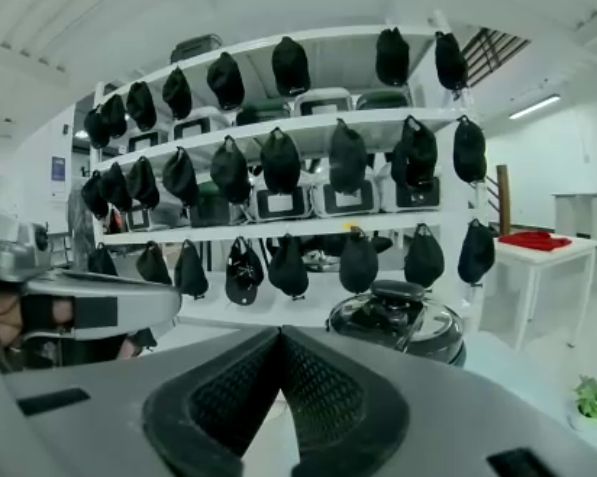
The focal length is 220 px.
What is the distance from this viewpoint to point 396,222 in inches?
32.08

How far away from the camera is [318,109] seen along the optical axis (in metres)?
0.95

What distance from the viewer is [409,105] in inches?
39.16

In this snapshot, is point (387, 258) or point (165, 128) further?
point (387, 258)

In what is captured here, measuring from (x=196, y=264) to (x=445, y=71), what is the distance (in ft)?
4.39

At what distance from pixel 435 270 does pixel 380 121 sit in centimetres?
59.9

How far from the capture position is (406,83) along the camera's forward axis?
2.473ft

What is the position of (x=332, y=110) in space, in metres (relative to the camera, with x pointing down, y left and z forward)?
(-0.612, -0.174, 0.951)

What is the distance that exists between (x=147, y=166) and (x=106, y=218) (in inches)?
18.88

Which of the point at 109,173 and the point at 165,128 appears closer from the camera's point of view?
the point at 109,173

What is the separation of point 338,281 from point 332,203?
0.51 metres

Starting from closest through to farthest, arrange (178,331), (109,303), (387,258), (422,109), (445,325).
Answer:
(109,303) < (445,325) < (422,109) < (178,331) < (387,258)

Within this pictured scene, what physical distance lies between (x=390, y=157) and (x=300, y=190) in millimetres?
739

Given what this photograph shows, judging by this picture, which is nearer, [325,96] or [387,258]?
[325,96]

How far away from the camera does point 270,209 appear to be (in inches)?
41.73

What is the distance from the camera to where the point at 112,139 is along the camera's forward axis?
930 mm

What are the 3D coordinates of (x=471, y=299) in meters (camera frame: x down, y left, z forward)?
(0.286, -0.783, 0.851)

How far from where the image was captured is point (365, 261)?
30.37 inches

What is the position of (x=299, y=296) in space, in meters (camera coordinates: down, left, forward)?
(0.241, -0.004, 0.898)

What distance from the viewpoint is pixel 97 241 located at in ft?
3.20

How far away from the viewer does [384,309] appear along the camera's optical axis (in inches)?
14.21

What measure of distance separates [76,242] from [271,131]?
1.64 meters

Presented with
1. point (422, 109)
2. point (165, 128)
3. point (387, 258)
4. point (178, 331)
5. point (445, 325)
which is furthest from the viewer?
point (387, 258)
